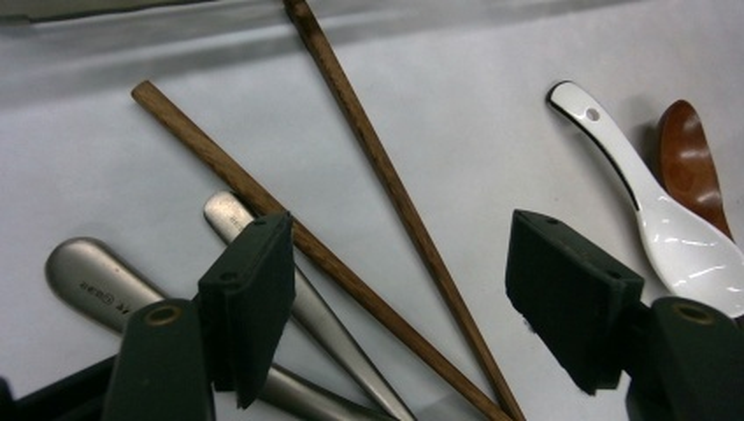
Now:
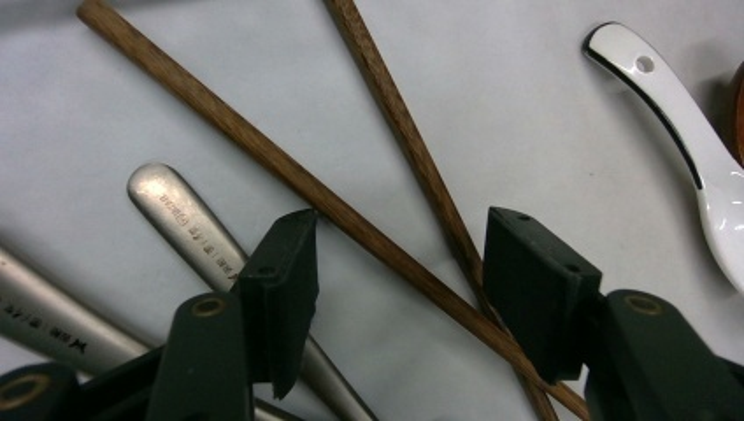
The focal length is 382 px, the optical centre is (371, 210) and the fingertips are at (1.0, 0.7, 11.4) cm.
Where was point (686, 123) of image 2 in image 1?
[625, 159]
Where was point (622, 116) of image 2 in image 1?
[577, 153]
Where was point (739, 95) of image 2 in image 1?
[662, 137]
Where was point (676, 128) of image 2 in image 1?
[617, 163]
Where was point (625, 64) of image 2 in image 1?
[578, 113]
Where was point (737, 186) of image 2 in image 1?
[665, 208]
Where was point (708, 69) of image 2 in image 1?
[639, 116]
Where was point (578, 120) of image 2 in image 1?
[544, 156]
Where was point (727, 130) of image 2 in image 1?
[655, 164]
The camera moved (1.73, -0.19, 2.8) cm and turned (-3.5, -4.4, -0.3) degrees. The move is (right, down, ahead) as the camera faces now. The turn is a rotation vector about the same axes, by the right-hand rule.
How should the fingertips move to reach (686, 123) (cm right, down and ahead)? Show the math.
In image 1: (625, 159)
Lens distortion: small
With the camera's turn undone = (625, 159) rotated by (3.5, 4.4, 0.3) degrees = (673, 133)
Shift in x = 673 - 686 = -13 px
Pixels from centre = 673 - 371 = 302 px
Depth = (focal length × move right - pixels from centre × move ahead) / shift = (382 × 1.73 - 302 × 2.8) / (-13) = (660.86 - 845.6) / (-13) = -184.74 / (-13) = 14.2 cm
Right of the camera ≈ 11.9 cm
Down from the camera ≈ -3.3 cm
From the fingertips = (right, down, depth) - fingertips = (11.9, -3.3, 14.2) - (1.0, 0.7, 11.4) = (10.9, -4.0, 2.8) cm
Between the fingers? no
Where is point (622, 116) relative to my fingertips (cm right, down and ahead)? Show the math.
In image 1: (577, 153)
Lens distortion: small
With the camera's turn undone = (577, 153) rotated by (3.5, 4.4, 0.3) degrees = (620, 127)
Shift in y = 127 - 116 = 11 px
Pixels from centre = 127 - 210 = -83 px
Depth = (focal length × move down - pixels from centre × move ahead) / shift = (382 × (-0.19) - (-83) × 2.8) / 11 = (-72.58 - (-232.4)) / 11 = 159.82 / 11 = 14.5 cm
Right of the camera = (x - centre x) × depth / focal length = (622 - 371) × 14.5 / 382 = 9.5 cm
Down from the camera = (y - centre y) × depth / focal length = (116 - 210) × 14.5 / 382 = -3.6 cm
From the fingertips = (right, down, depth) - fingertips = (9.5, -3.6, 14.5) - (1.0, 0.7, 11.4) = (8.5, -4.3, 3.1) cm
Between the fingers? no
